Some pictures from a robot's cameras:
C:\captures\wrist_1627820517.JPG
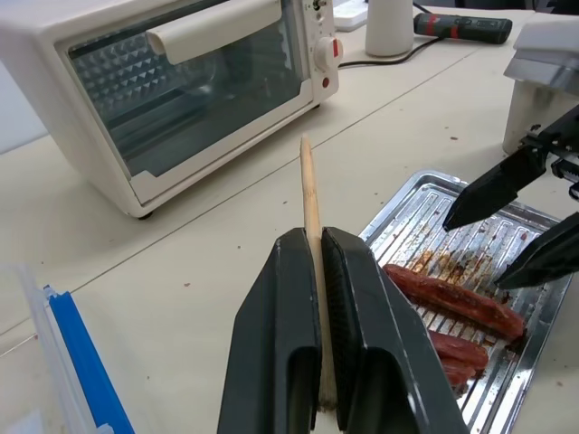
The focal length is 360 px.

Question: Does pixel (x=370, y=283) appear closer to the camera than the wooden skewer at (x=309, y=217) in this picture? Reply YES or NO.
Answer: YES.

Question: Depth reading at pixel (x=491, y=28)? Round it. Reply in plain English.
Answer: The camera is 0.57 m from pixel (x=491, y=28).

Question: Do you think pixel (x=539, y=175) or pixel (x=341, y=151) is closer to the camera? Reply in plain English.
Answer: Pixel (x=539, y=175), it seems.

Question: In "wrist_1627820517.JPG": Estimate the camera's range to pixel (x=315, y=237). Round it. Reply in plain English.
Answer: Depth: 0.10 m.

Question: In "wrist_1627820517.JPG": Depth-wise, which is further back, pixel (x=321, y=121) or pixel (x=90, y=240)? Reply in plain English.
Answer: Pixel (x=321, y=121) is further away.

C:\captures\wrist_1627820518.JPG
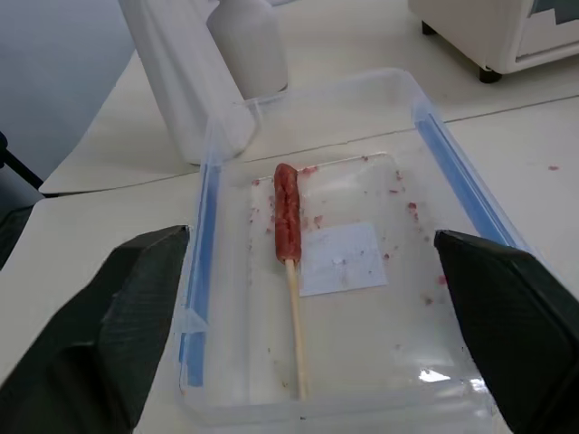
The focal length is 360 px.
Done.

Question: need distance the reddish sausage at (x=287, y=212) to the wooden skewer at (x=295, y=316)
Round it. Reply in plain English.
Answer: Looks like 0.08 m.

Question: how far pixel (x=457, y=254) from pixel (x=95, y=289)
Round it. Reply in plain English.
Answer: Close to 0.08 m.

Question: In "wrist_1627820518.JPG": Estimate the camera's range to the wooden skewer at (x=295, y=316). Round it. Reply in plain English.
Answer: The depth is 0.21 m.

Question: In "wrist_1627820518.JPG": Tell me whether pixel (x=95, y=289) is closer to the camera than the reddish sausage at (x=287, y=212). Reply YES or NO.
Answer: YES.

